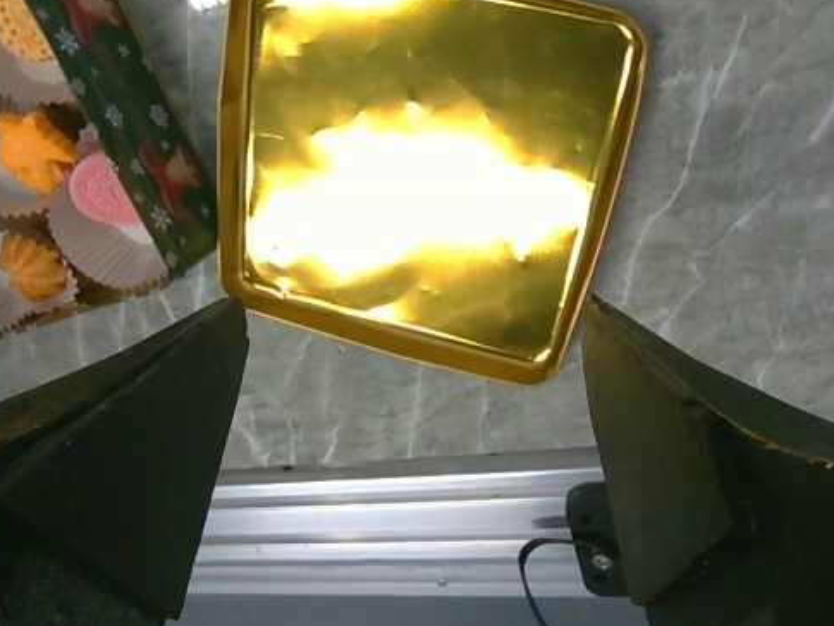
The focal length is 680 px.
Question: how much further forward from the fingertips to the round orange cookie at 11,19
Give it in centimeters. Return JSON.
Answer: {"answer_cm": 19.2}

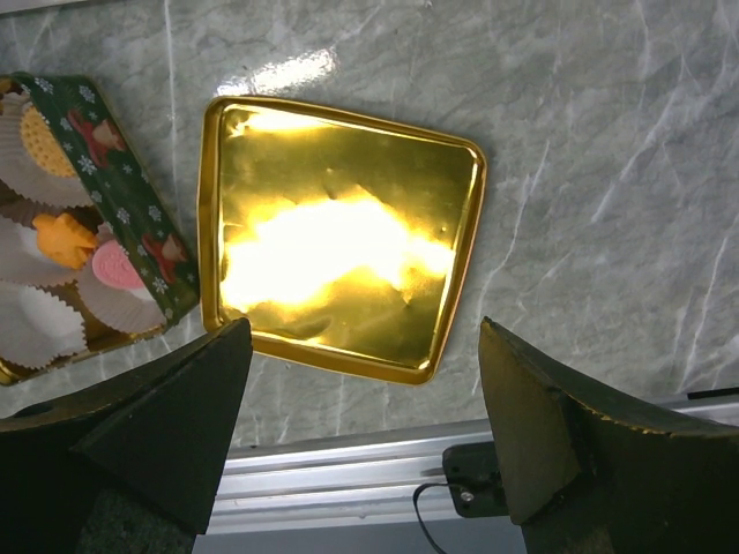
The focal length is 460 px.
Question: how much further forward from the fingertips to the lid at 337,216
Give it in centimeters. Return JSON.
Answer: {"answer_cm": 14.0}

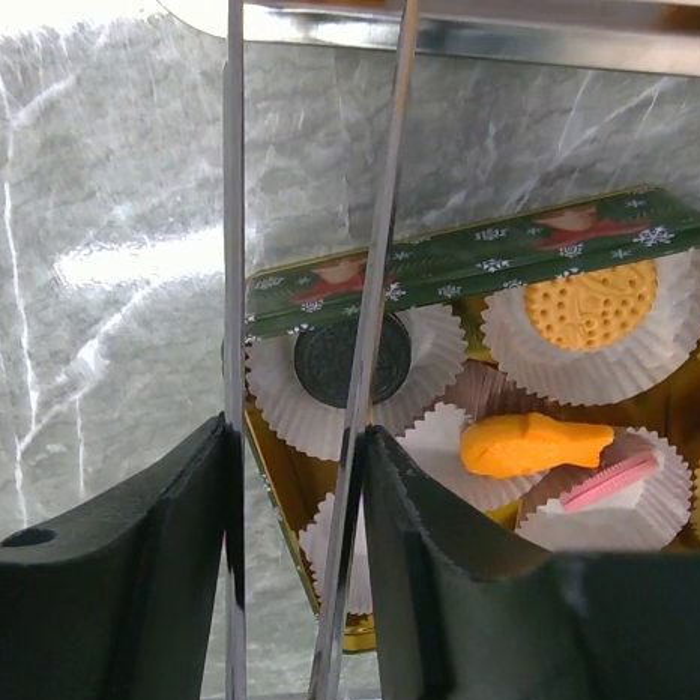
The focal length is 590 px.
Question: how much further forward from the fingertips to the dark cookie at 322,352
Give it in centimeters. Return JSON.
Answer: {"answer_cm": 6.6}

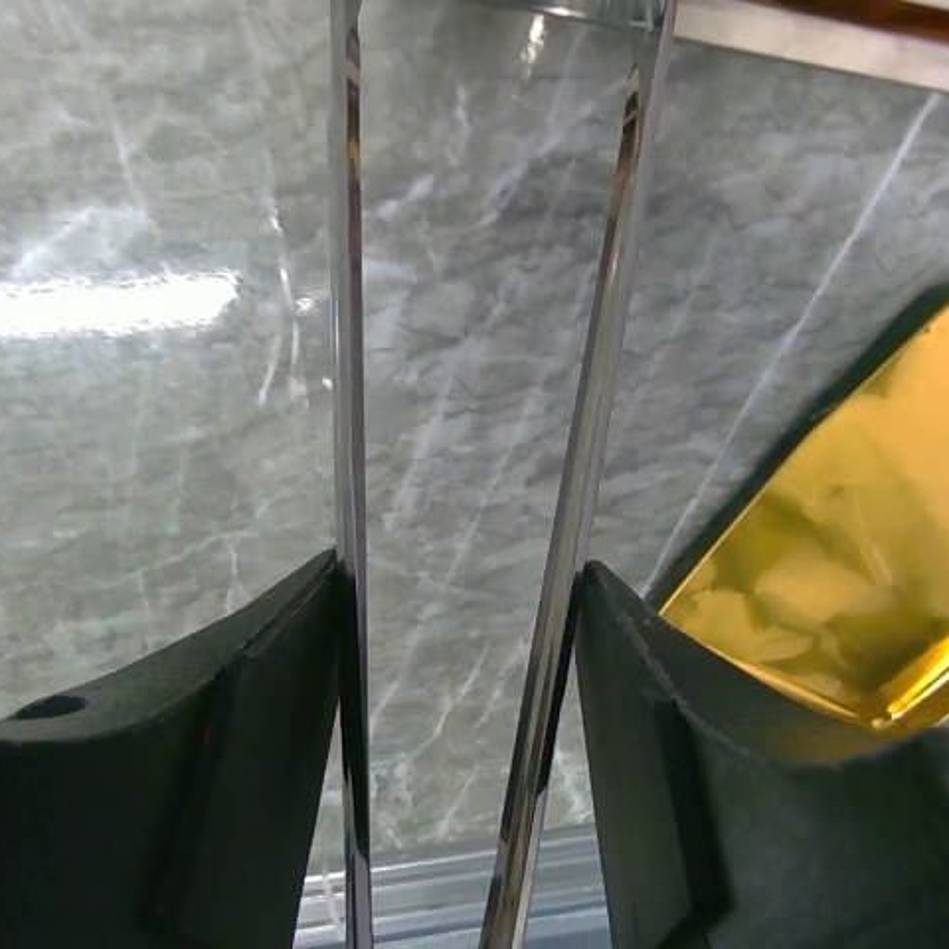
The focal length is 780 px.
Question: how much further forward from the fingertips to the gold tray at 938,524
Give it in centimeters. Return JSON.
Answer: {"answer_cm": 10.6}

